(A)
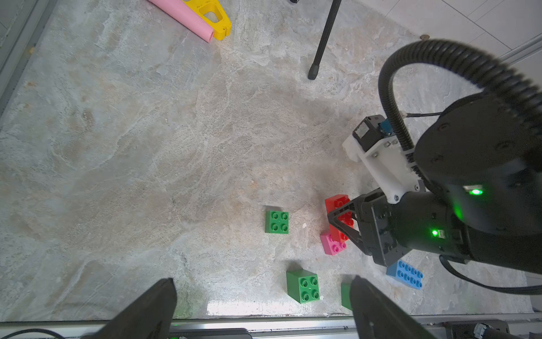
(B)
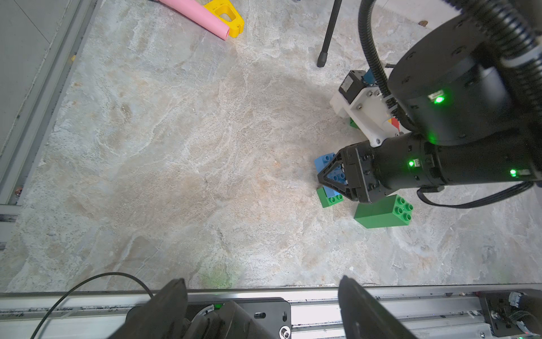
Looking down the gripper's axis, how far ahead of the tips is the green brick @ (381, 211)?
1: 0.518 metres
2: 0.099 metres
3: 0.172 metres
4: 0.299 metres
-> 3
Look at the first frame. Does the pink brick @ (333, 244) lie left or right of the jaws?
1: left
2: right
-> 2
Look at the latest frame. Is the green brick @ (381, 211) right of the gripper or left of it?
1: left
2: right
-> 2
